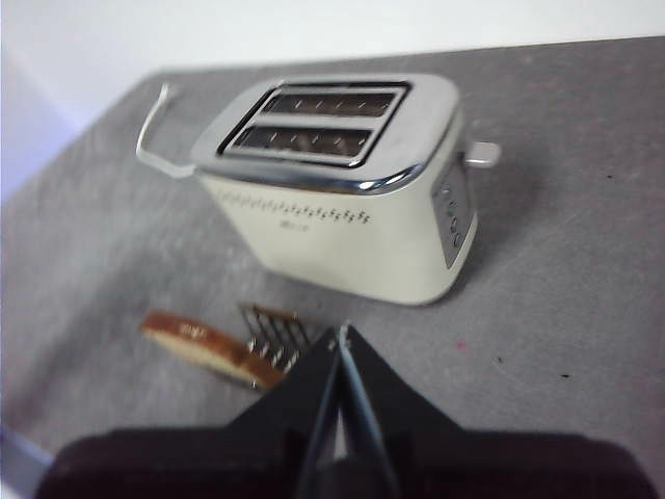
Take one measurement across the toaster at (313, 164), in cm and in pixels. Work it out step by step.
Physical span ≈ 22.2 cm
Edges: (286, 276), (336, 75)
Apparent span = √((336 − 286)² + (276 − 75)²) = 207 px
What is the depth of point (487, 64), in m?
0.728
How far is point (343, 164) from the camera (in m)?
0.372
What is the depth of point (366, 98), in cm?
43.3
